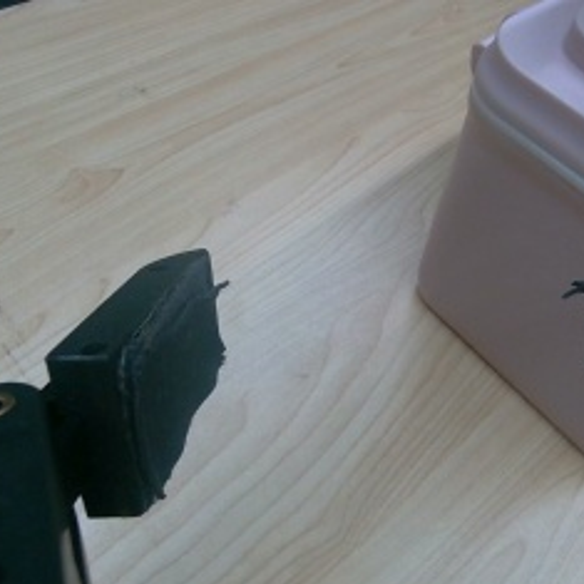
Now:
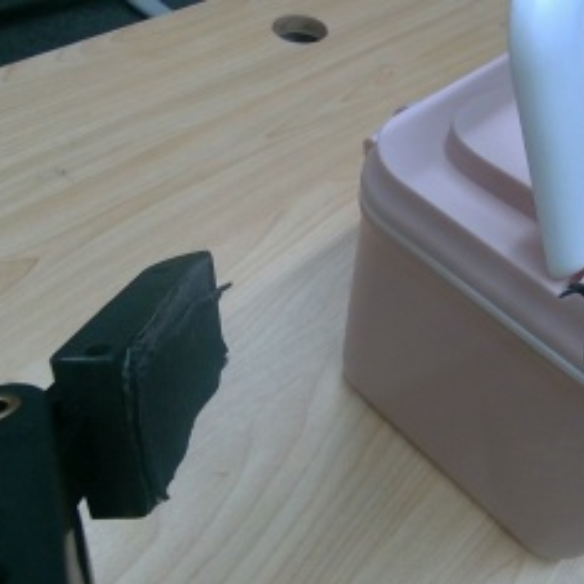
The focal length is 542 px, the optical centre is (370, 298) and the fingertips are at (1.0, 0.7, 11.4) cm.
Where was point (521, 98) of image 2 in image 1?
out of view
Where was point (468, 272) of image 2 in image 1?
out of view
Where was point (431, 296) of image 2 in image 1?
[535, 196]
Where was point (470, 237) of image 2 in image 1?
out of view
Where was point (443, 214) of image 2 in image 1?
[564, 105]
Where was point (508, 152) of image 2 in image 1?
out of view
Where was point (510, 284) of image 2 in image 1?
out of view
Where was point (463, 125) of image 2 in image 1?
out of view
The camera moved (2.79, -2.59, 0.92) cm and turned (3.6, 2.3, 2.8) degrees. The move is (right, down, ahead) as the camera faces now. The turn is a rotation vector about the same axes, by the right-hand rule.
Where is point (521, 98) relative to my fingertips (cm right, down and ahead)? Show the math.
Same point in image 1: out of view, so can't triangulate
Depth by eye: about 12.1 cm
Right of the camera = (x - centre x) * depth / focal length = (521 - 370) * 12.1 / 542 = 3.4 cm
Down from the camera = (y - centre y) * depth / focal length = (98 - 298) * 12.1 / 542 = -4.5 cm
Offset = (right, down, depth) - fingertips = (3.4, -4.5, 12.1) - (1.0, 0.7, 11.4) = (2.4, -5.2, 0.7) cm
Between the fingers? no
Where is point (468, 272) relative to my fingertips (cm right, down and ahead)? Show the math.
Same point in image 1: out of view, so can't triangulate
Depth by eye: about 16.1 cm
Right of the camera = (x - centre x) * depth / focal length = (468 - 370) * 16.1 / 542 = 2.9 cm
Down from the camera = (y - centre y) * depth / focal length = (272 - 298) * 16.1 / 542 = -0.8 cm
Offset = (right, down, depth) - fingertips = (2.9, -0.8, 16.1) - (1.0, 0.7, 11.4) = (1.9, -1.5, 4.7) cm
Between the fingers? no
